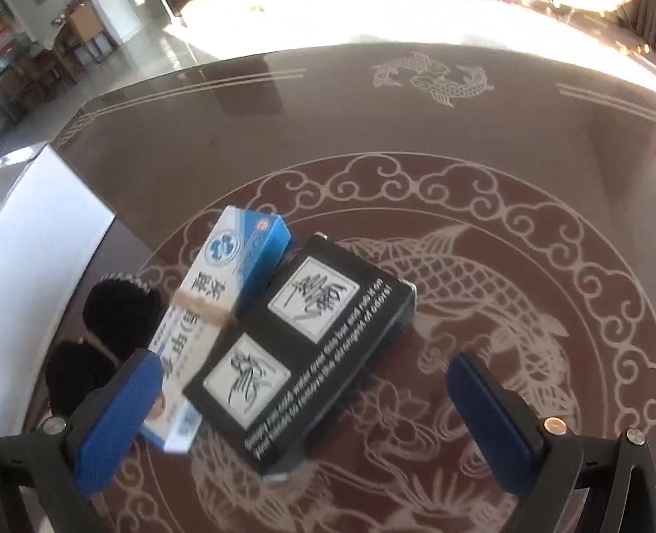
Of the point at (187, 248) and the point at (271, 235), which has the smaller depth?
Options: the point at (271, 235) | the point at (187, 248)
the point at (271, 235)
How far off is the point at (471, 295) from whoever took this picture?
Options: 4.7 in | 6.6 in
6.6 in
Let me know the depth of the point at (161, 45).
Options: 89.5 in | 51.9 in
89.5 in
So which is further, the point at (426, 253) or the point at (305, 89)?
Options: the point at (305, 89) | the point at (426, 253)
the point at (305, 89)
Work out how far the point at (94, 105) is from the camera's viewpoint.
Options: 12.5 in | 45.4 in | 29.5 in | 19.2 in
19.2 in
Distance between the point at (187, 248) and the point at (94, 105) please
Options: 5.2 in | 20.8 in | 10.4 in | 2.6 in
20.8 in
